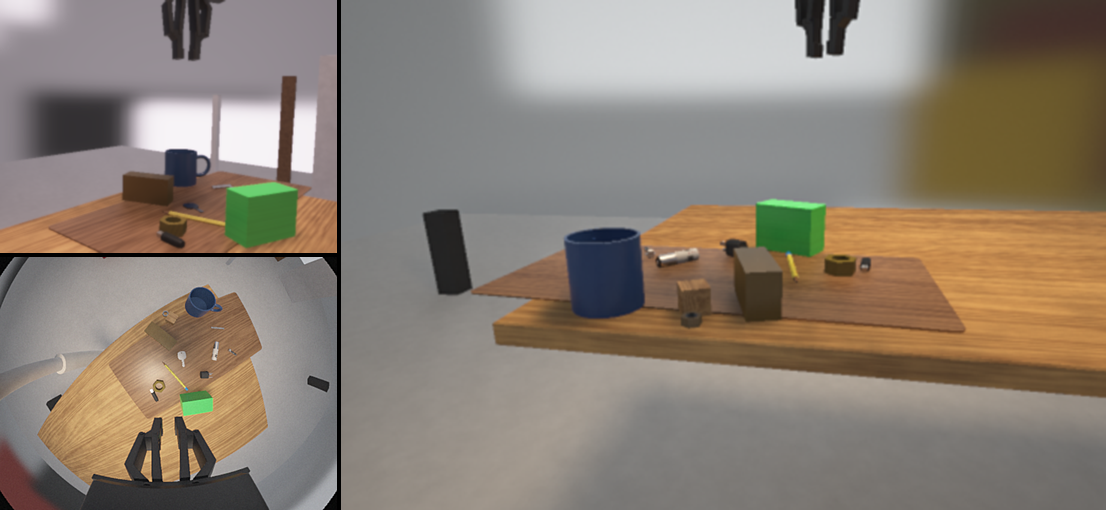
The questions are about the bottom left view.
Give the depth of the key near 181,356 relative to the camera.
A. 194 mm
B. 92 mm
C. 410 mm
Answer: C
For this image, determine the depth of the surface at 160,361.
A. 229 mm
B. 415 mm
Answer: B
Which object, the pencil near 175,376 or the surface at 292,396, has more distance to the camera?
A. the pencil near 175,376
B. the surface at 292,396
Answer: B
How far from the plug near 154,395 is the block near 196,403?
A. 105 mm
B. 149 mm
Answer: B
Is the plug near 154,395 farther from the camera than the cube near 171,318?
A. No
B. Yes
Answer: B
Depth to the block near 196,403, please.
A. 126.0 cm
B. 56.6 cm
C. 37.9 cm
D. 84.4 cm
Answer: C
